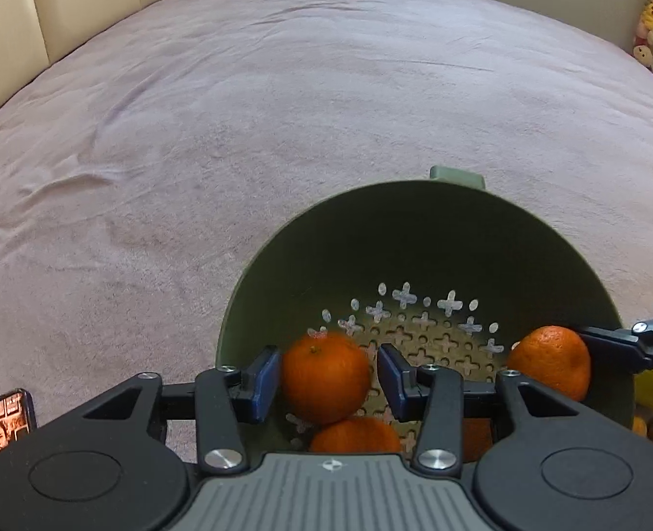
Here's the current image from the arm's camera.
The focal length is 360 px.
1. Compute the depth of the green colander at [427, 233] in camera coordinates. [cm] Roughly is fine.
21 centimeters.
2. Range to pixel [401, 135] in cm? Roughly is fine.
36 centimeters.
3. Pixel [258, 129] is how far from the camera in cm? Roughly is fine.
37 centimeters.
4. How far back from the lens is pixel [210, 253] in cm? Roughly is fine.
26 centimeters.
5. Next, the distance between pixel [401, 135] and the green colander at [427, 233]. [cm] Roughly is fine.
19 centimeters.
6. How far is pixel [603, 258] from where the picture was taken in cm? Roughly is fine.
26 centimeters.
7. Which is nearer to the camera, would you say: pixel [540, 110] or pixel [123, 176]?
Pixel [123, 176].
